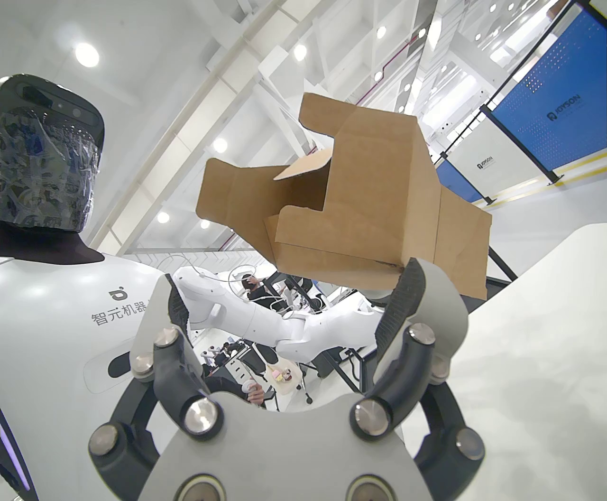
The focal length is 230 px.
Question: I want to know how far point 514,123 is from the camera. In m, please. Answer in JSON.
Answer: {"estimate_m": 1.999}

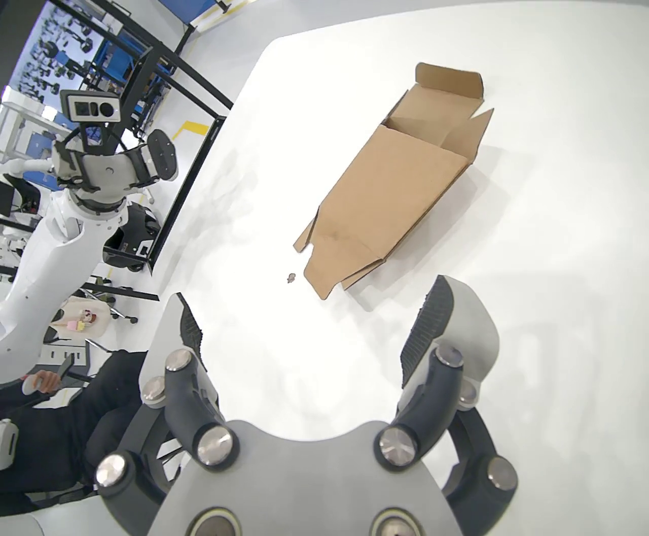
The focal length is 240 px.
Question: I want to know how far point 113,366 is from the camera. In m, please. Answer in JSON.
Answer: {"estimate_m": 0.897}

